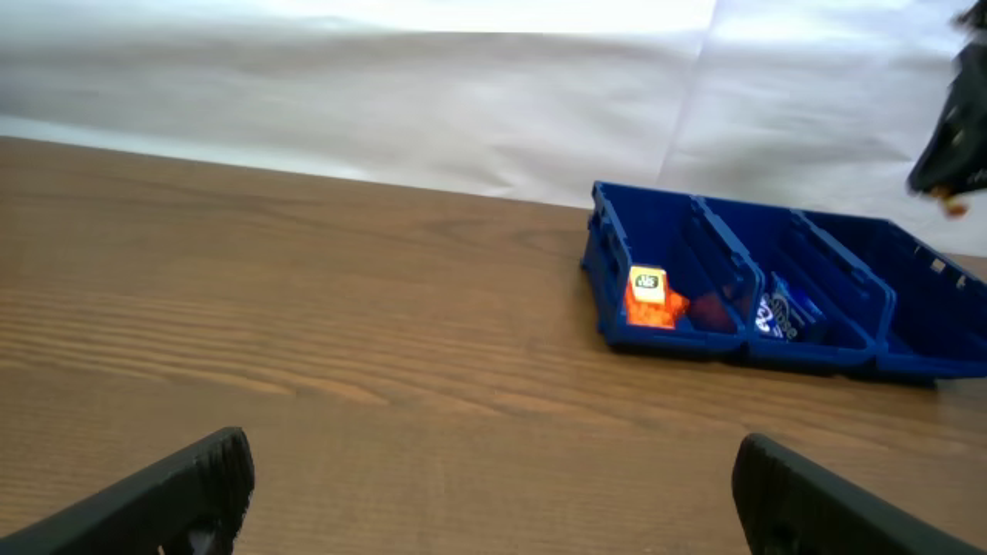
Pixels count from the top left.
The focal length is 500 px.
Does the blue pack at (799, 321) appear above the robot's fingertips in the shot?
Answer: Yes.
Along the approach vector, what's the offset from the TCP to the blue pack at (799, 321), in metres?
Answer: 0.296 m.
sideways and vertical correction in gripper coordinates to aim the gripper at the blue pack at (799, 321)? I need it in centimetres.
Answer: 24.2 cm to the right, 14.0 cm down.
